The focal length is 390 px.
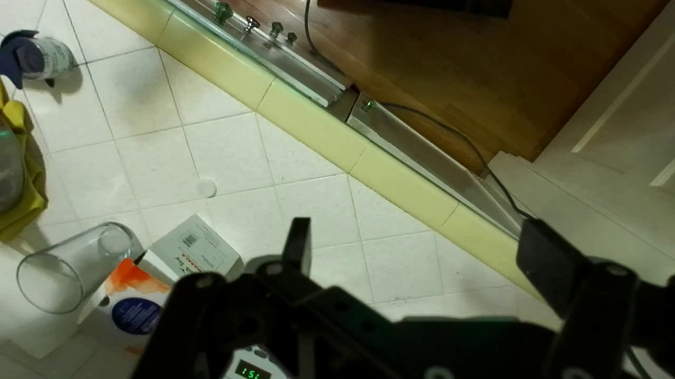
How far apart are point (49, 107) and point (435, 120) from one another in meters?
1.155

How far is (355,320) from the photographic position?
0.287 feet

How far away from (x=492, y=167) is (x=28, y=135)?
4.416 feet

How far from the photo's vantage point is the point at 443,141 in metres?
1.434

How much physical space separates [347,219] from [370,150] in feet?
0.366

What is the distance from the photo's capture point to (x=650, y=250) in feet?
2.563

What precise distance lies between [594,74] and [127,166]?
1.434 m

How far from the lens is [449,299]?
0.605m

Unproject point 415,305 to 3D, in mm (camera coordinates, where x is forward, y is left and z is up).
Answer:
(614, -120, -182)

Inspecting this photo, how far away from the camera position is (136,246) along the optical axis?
0.617 meters

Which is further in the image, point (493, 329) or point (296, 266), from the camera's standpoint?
point (296, 266)

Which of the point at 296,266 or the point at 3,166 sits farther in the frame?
the point at 3,166

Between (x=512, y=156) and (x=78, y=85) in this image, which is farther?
(x=512, y=156)

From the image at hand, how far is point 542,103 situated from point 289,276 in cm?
148.2

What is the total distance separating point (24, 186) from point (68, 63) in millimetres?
205

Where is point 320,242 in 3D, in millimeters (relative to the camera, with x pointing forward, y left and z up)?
(592, 30, -79)

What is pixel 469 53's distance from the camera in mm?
1333

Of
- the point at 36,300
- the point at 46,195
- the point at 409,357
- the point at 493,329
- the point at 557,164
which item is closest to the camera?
the point at 409,357

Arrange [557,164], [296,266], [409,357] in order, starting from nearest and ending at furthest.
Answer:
[409,357]
[296,266]
[557,164]

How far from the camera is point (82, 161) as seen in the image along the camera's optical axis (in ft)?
1.920

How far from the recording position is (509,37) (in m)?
1.302

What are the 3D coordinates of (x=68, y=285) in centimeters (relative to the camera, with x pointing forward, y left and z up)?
(51.1, 35.8, -12.5)

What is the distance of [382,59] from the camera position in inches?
53.92
